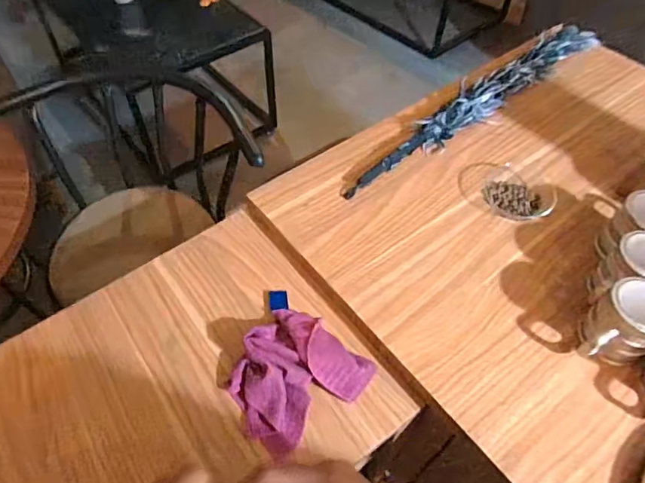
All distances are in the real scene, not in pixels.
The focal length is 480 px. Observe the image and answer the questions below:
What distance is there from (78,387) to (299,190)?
0.42 meters

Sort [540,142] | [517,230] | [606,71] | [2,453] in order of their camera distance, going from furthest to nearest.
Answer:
1. [606,71]
2. [540,142]
3. [517,230]
4. [2,453]

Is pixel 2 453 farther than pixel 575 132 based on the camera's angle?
No

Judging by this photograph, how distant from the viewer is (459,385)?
58.4 centimetres

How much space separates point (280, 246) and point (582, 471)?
0.46 meters

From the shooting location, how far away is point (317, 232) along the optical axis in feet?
2.33

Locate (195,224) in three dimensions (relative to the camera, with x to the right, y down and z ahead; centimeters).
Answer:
(-27.5, -3.6, 101.3)

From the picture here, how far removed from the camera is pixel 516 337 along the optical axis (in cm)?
62.3

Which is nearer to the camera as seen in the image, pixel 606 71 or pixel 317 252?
pixel 317 252

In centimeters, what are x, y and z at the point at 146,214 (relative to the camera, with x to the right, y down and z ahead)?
(-38.9, -6.0, 102.8)

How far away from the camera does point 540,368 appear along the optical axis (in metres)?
0.60

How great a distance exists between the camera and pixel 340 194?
0.75m

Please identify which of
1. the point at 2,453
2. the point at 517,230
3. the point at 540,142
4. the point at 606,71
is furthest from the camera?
the point at 606,71

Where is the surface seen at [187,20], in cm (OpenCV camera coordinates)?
(-61.2, -99.5, 210.9)

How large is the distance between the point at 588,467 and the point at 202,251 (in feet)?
1.80

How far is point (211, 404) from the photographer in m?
0.58

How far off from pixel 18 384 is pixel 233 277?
0.31 metres

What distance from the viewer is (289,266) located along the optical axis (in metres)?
0.71

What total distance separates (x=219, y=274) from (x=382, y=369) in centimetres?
26.8

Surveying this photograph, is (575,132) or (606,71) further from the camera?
(606,71)

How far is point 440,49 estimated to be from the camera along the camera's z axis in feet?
8.38

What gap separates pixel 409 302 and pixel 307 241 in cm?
16.7

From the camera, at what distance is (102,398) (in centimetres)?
58.8
